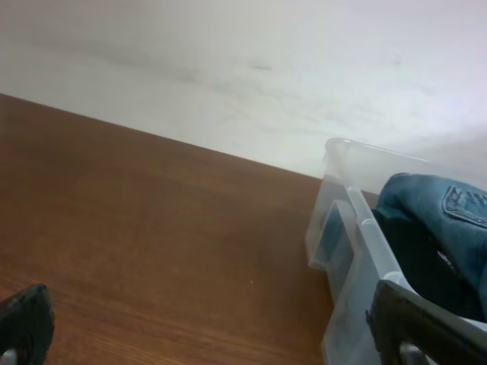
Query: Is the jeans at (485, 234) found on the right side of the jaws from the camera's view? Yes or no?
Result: Yes.
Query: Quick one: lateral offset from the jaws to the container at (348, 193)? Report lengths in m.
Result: 0.117m right.
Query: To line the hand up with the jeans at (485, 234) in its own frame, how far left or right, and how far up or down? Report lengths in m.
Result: 0.191m right and 0.061m down.
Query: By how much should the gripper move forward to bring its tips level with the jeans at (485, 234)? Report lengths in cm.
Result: 11.9cm.
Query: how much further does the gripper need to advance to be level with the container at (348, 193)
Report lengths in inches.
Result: 7.2in.
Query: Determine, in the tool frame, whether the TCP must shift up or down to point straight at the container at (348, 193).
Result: Down.
